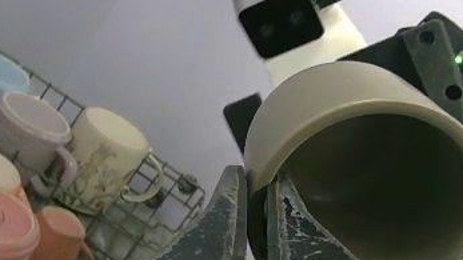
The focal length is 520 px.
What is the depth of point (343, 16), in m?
0.302
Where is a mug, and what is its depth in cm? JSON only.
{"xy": [110, 147], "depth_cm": 67.0}
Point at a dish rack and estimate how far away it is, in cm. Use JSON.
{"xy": [130, 234], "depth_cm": 73.1}
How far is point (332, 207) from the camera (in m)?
0.188
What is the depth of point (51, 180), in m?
0.645
